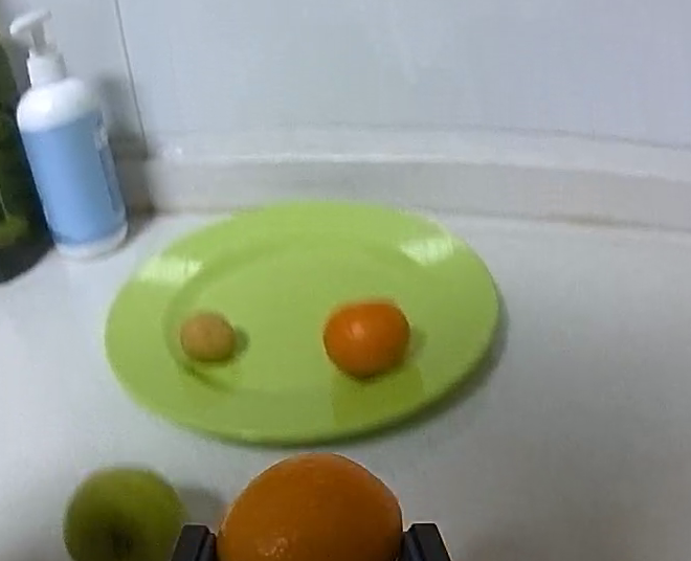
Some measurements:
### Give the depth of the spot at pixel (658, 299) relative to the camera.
Roughly 37.8 centimetres.

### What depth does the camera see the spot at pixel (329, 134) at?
Roughly 47.8 centimetres.

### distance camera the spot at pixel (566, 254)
Roughly 42.5 centimetres.

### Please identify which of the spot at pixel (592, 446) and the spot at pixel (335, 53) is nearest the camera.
The spot at pixel (592, 446).

